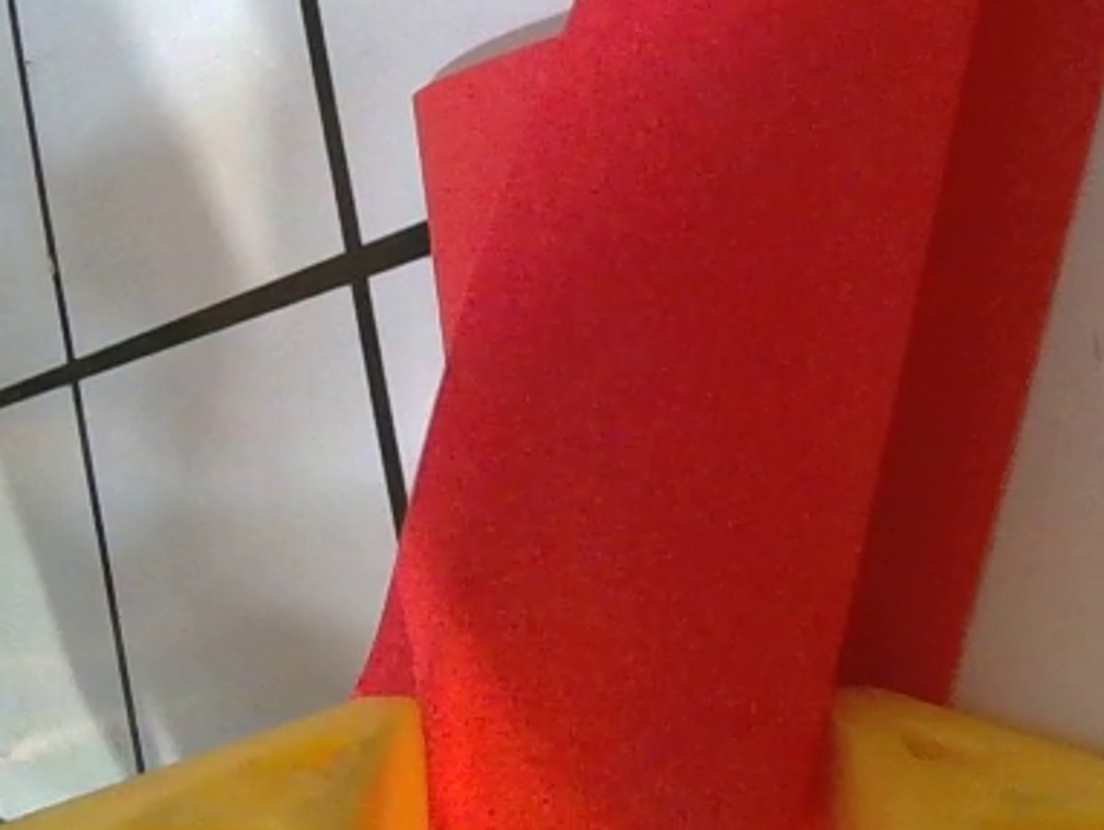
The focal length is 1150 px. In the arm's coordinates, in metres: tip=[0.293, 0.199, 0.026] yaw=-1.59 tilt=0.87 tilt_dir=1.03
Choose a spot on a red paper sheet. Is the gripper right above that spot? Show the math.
Red paper sheet: at (758, 198)
Spot straight below the gripper: (614, 754)
Gap right in the image: about 0.012 m
Gap up in the image: about 0.045 m
Image right, in the arm's axes = (cos(yaw), sin(yaw)) = (cos(-1.59), sin(-1.59)) = (-0.019, -1.000)
Image up, in the arm's axes = (-sin(yaw), cos(yaw)) = (1.000, -0.019)
Move = gap right * image right + gap up * image up = 0.012 * (-0.019, -1.000) + 0.045 * (1.000, -0.019) = (0.045, -0.013) m
New position = tip + move = (0.293, 0.199) + (0.045, -0.013) = (0.338, 0.186) m
Length of the move = sqrt(0.045^2 + (-0.013)^2) = 0.047 m
Lined up (within 0.02 m)? 0.047 >= 0.02, so no
